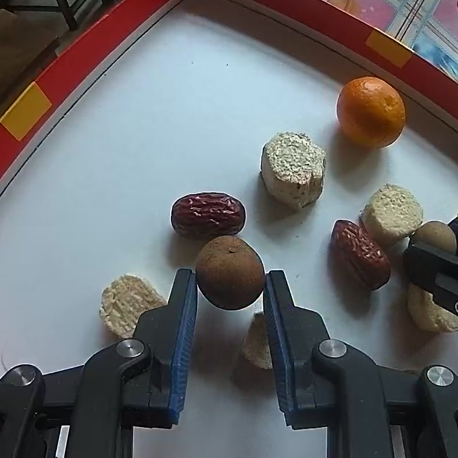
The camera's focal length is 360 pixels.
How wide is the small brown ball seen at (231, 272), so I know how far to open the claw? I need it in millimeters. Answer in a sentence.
The small brown ball seen at (231, 272) is approximately 25mm in width.
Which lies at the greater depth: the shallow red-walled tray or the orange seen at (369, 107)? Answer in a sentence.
Between the orange seen at (369, 107) and the shallow red-walled tray, the one that lies farther from the camera is the shallow red-walled tray.
